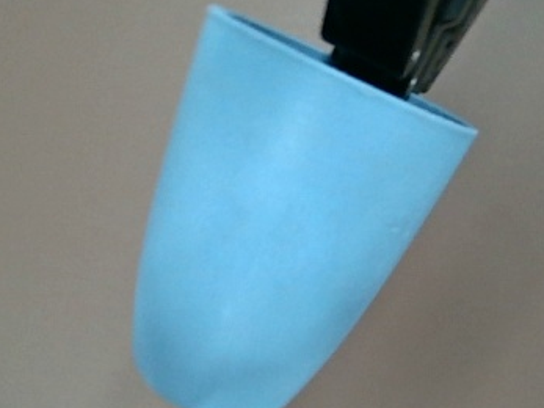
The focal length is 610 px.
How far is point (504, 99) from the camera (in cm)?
60.1
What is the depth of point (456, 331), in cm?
57.6
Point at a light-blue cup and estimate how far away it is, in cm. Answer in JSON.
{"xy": [303, 176], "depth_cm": 20.6}
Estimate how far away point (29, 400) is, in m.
0.539
